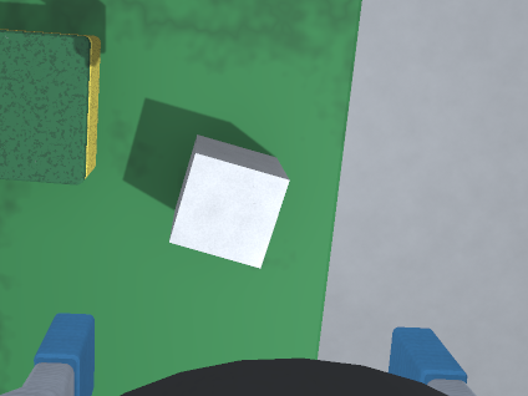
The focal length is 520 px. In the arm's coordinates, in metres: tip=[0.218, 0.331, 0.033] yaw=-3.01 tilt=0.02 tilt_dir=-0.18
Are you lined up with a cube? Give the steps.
Cube: at (229, 202)
Spot straight below the gripper: (224, 202)
Gap right in the picture ≈ 0.002 m
Gap up in the picture ≈ 0.001 m
Picture right, in the arm's axes = (cos(yaw), sin(yaw)) = (cos(-3.01), sin(-3.01)) = (-0.991, -0.131)
Picture up, in the arm's axes = (-sin(yaw), cos(yaw)) = (0.131, -0.991)
Move = gap right × picture right + gap up × picture up = 0.002 × (-0.991, -0.131) + 0.001 × (0.131, -0.991) = (-0.002, -0.001) m
New position = tip + move = (0.218, 0.331) + (-0.002, -0.001) = (0.216, 0.330) m
Distance to move = √((-0.002)² + (-0.001)²) = 0.002 m
Lined up (within 0.02 m)? 0.002 < 0.02, so yes
